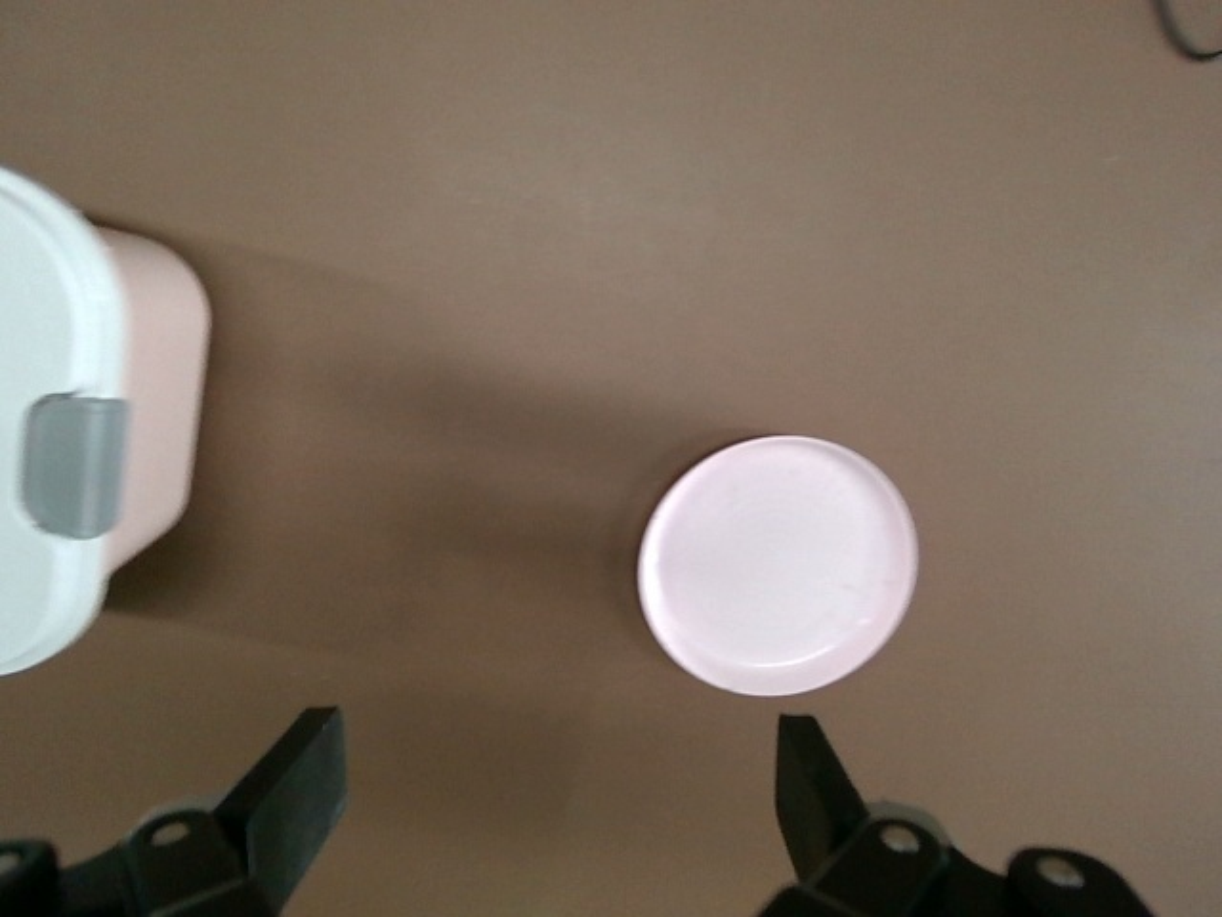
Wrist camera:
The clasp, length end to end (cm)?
6.6 cm
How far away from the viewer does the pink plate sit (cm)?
51.0 cm
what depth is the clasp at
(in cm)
32.3 cm
